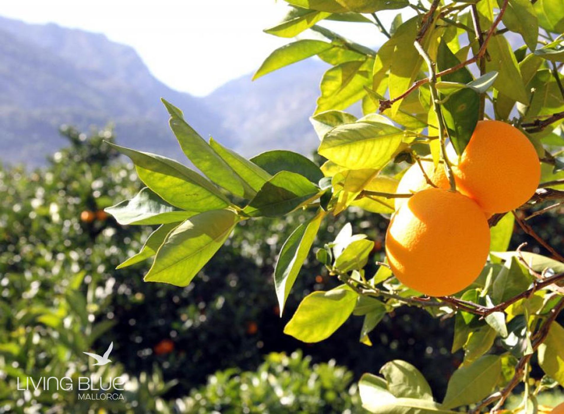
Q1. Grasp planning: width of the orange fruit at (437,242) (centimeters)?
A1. 7.5

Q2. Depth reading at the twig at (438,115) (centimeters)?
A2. 58.0

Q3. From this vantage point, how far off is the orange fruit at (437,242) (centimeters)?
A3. 58.4

